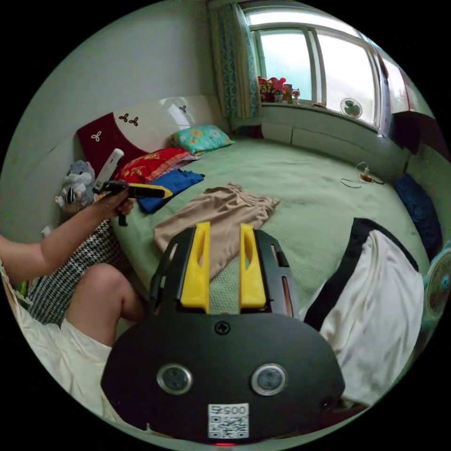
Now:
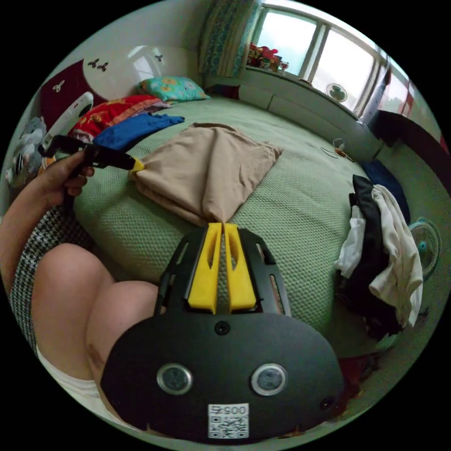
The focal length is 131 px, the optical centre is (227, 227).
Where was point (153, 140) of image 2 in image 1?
[177, 201]
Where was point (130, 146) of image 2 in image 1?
[158, 208]
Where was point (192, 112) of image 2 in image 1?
[215, 165]
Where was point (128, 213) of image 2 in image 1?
[153, 259]
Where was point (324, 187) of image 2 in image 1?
[321, 235]
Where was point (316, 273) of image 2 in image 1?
hidden
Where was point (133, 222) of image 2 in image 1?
[155, 266]
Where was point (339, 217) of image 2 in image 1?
[327, 271]
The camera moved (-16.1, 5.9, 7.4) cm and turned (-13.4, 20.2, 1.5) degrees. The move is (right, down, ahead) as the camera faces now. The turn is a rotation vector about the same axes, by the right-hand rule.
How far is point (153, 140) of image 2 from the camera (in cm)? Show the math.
Same point in image 1: (177, 201)
Lens distortion: too large to triangulate
Estimated depth ≈ 32.7 cm
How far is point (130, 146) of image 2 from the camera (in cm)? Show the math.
Same point in image 1: (158, 208)
Lens distortion: too large to triangulate
Estimated depth ≈ 30.2 cm
